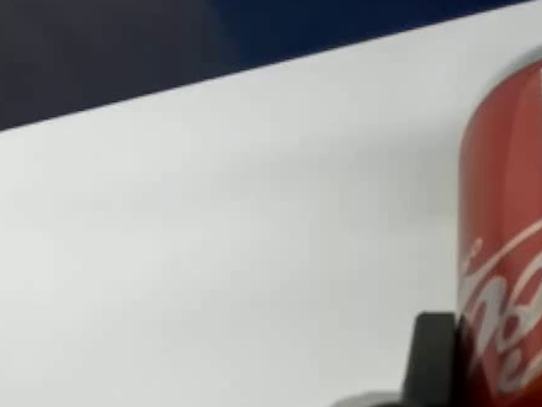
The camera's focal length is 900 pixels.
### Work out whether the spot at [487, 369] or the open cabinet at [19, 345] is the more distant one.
open cabinet at [19, 345]

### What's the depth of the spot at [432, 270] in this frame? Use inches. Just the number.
10.5

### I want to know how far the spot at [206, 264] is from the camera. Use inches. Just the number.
10.5

